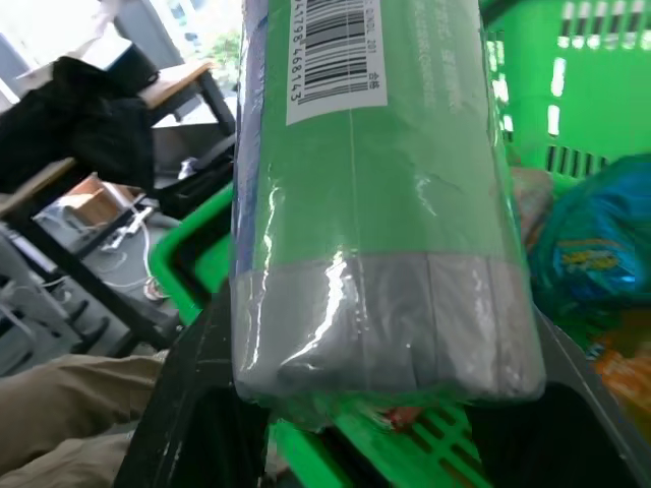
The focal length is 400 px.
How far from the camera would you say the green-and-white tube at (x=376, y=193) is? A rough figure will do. 6 centimeters
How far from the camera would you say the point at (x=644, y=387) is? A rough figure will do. 23 centimeters
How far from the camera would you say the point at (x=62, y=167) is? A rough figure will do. 104 centimeters
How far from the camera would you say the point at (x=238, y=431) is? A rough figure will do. 7 centimeters
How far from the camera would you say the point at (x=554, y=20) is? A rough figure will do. 31 centimeters
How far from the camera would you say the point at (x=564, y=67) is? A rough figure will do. 32 centimeters
